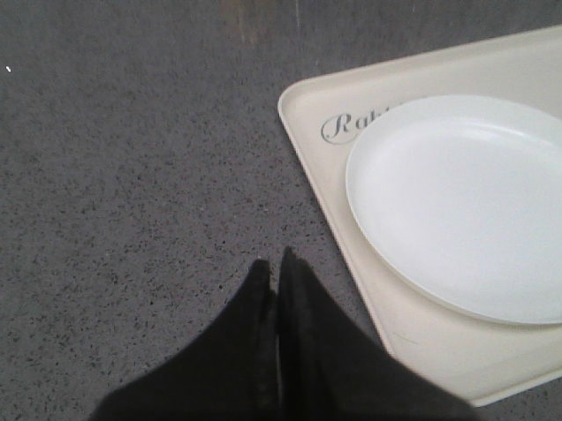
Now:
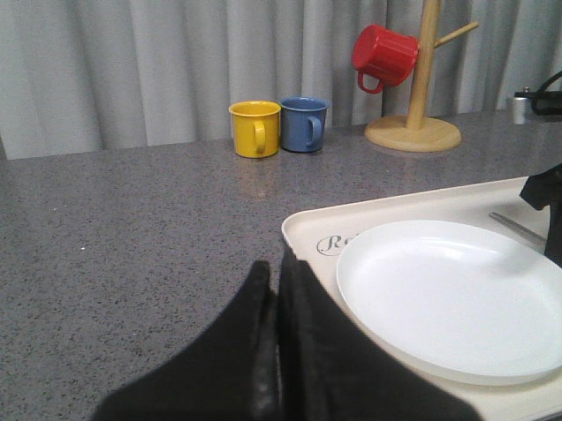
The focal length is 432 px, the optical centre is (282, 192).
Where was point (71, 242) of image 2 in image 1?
[19, 124]
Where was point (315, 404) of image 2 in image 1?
on the gripper
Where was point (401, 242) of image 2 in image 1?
[426, 125]
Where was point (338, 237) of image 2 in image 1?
[348, 117]
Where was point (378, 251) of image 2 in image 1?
[397, 140]
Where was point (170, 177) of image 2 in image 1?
[135, 22]
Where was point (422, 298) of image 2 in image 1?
[447, 206]
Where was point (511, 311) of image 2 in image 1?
[551, 224]
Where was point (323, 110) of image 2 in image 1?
out of view
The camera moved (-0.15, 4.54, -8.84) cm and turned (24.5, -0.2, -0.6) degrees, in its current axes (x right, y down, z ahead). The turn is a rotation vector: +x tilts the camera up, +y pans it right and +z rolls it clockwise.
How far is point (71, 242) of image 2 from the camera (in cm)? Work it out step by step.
Match in image 1: (19, 124)
Lens distortion: small
With the camera's turn undone = (19, 124) rotated by (-24.5, 0.2, 0.6) degrees = (15, 309)
Parallax in y = 309 - 242 = 67 px
Pixels from centre = 309 - 192 = 117 px
Depth = (focal length * move down - pixels from centre * move ahead) / parallax = (432 * 4.54 - 117 * (-8.84)) / 67 = (1961.28 - (-1034.28)) / 67 = 2995.56 / 67 = 44.7 cm
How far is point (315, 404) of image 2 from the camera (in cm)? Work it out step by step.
Match in image 1: it moves with the camera, so can't triangulate
Estimated depth ~ 6.5 cm
